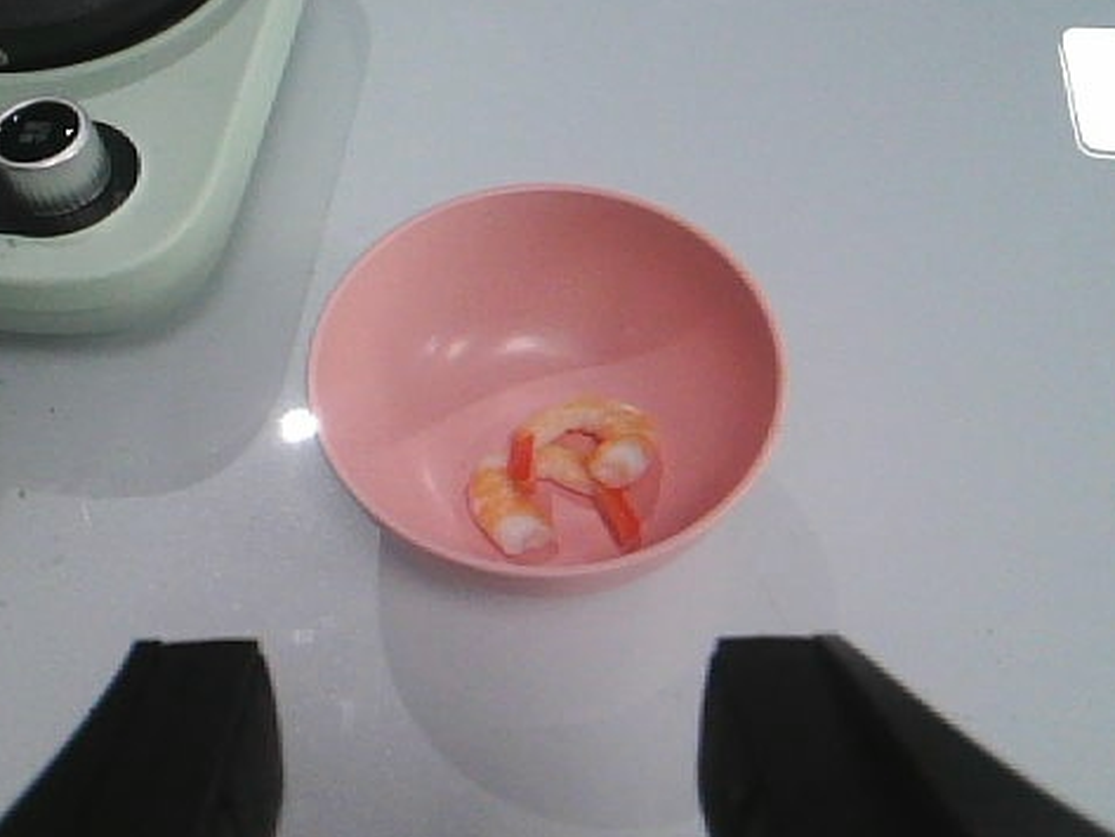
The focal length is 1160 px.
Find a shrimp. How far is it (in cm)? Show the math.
Position in the image: (503, 505)
Edges: (474, 475), (538, 548)
Span in pixels = √((538 − 474)² + (548 − 475)²) = 97 px
Real span ≈ 3.0 cm
Depth = focal length × real span ÷ span in pixels = 1160 × 3.0 ÷ 97 = 35.9 cm
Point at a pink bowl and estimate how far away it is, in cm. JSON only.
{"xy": [512, 300], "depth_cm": 37.3}
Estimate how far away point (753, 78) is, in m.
0.471
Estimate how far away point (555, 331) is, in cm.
37.8
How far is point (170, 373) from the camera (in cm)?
40.3
